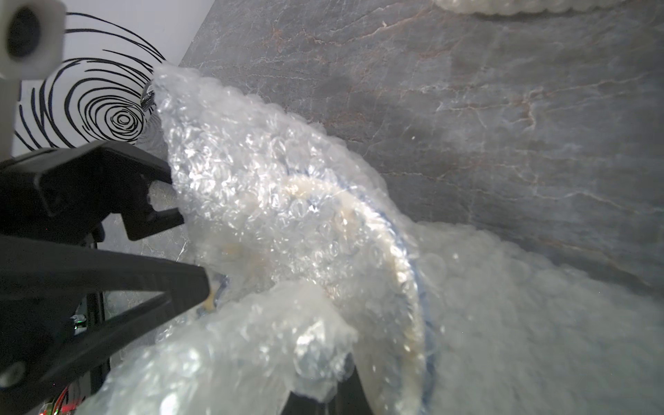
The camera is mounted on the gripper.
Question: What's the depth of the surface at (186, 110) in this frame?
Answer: About 4.2 inches

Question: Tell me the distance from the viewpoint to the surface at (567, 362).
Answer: About 3.6 inches

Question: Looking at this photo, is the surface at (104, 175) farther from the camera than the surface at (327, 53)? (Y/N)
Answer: N

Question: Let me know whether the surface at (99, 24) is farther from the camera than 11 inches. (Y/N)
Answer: Y

